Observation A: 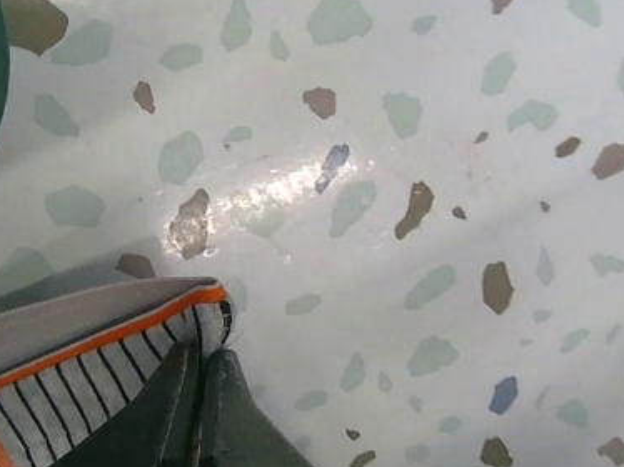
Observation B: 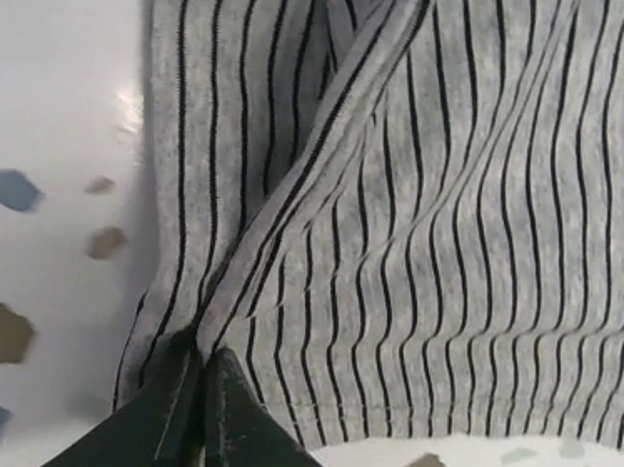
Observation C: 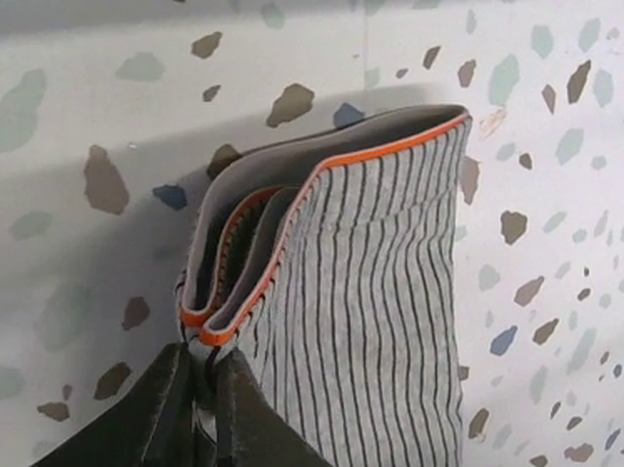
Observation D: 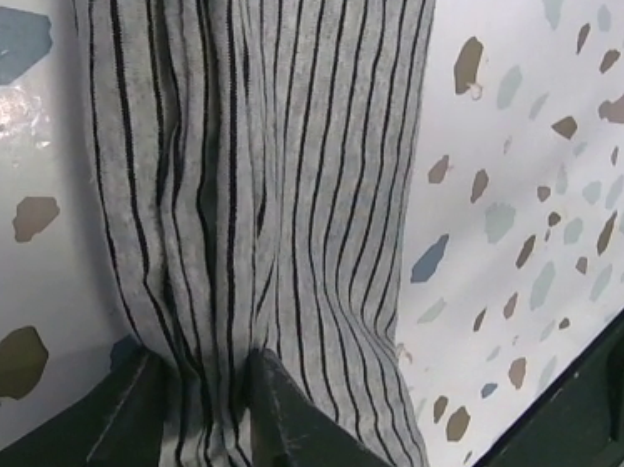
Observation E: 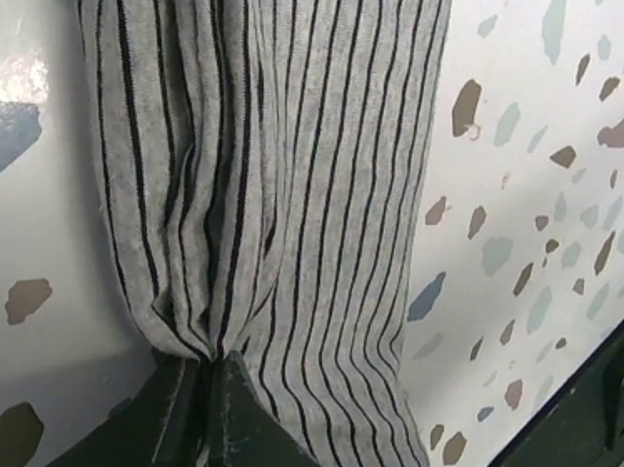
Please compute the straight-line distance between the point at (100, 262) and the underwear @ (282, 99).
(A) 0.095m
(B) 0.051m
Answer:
B
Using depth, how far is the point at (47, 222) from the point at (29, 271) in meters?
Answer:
0.010m
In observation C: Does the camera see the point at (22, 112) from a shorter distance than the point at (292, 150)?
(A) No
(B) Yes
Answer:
B
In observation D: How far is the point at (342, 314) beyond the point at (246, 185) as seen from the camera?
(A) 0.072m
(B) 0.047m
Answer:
B
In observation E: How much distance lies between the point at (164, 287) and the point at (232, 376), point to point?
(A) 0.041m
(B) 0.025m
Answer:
B
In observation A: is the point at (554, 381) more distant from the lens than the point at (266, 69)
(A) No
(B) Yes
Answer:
B
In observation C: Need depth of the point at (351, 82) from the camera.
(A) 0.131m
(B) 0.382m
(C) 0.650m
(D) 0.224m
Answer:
D
